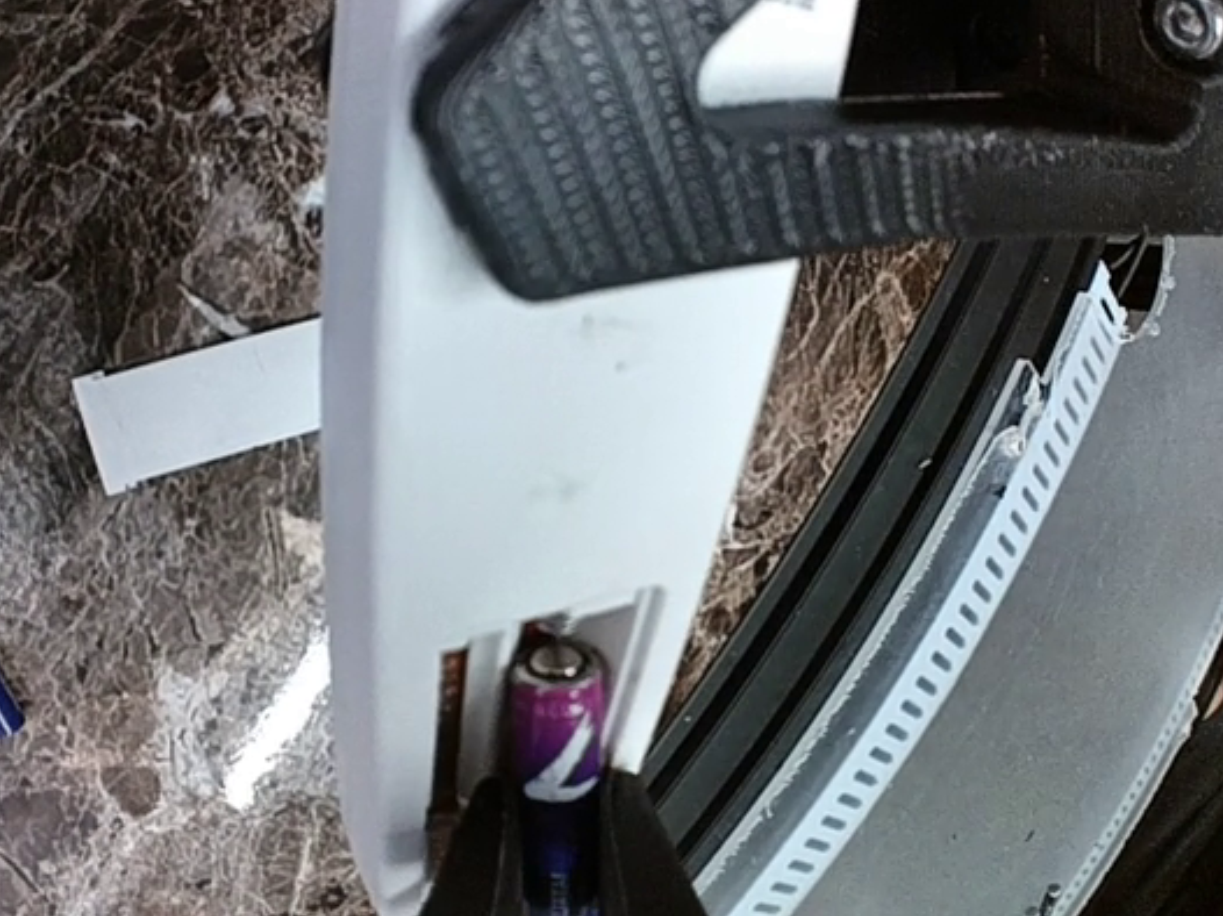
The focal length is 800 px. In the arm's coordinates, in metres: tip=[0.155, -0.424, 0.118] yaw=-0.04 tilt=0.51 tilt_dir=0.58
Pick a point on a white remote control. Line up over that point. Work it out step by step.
White remote control: at (517, 405)
Going straight down, the gripper lands at: (562, 807)
Offset right in the image ~ -0.014 m
Offset up in the image ~ 0.056 m
Image right, in the arm's axes = (cos(yaw), sin(yaw)) = (cos(-0.04), sin(-0.04)) = (0.999, -0.040)
Image up, in the arm's axes = (-sin(yaw), cos(yaw)) = (0.040, 0.999)
Move = offset right * image right + offset up * image up = -0.014 * (0.999, -0.040) + 0.056 * (0.040, 0.999) = (-0.012, 0.057) m
Target = tip + move = (0.155, -0.424) + (-0.012, 0.057) = (0.143, -0.367) m
Length of the move = sqrt((-0.012)**2 + 0.057**2) = 0.058 m
Already lined up (within 0.02 m)? 0.058 >= 0.02, so no
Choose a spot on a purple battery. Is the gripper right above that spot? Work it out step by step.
Purple battery: at (559, 719)
Going straight down, the gripper lands at: (562, 807)
Offset right in the image ~ -0.005 m
Offset up in the image ~ 0.021 m
Image right, in the arm's axes = (cos(yaw), sin(yaw)) = (cos(-0.04), sin(-0.04)) = (0.999, -0.040)
Image up, in the arm's axes = (-sin(yaw), cos(yaw)) = (0.040, 0.999)
Move = offset right * image right + offset up * image up = -0.005 * (0.999, -0.040) + 0.021 * (0.040, 0.999) = (-0.004, 0.021) m
Target = tip + move = (0.155, -0.424) + (-0.004, 0.021) = (0.151, -0.403) m
Length of the move = sqrt((-0.004)**2 + 0.021**2) = 0.021 m
Lined up (within 0.02 m)? 0.021 >= 0.02, so no
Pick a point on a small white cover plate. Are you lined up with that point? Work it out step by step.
Small white cover plate: at (191, 401)
Going straight down, the gripper lands at: (562, 807)
Offset right in the image ~ -0.041 m
Offset up in the image ~ 0.042 m
Image right, in the arm's axes = (cos(yaw), sin(yaw)) = (cos(-0.04), sin(-0.04)) = (0.999, -0.040)
Image up, in the arm's axes = (-sin(yaw), cos(yaw)) = (0.040, 0.999)
Move = offset right * image right + offset up * image up = -0.041 * (0.999, -0.040) + 0.042 * (0.040, 0.999) = (-0.039, 0.044) m
Target = tip + move = (0.155, -0.424) + (-0.039, 0.044) = (0.116, -0.380) m
Length of the move = sqrt((-0.039)**2 + 0.044**2) = 0.059 m
Lined up (within 0.02 m)? 0.059 >= 0.02, so no
